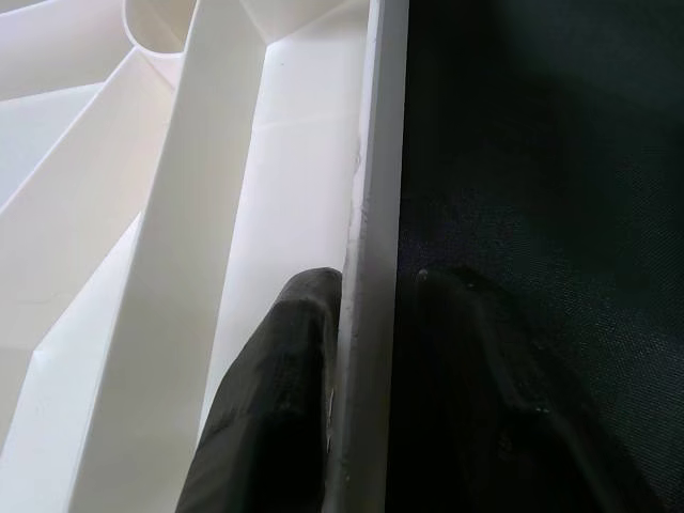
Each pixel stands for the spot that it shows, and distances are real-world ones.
line length the spot at pixel (628, 102) to the spot at pixel (131, 324): 13.2 cm
camera-to-spot at pixel (370, 141) distance: 9.0 cm
measured distance the spot at pixel (59, 260) to the spot at pixel (661, 211): 16.8 cm
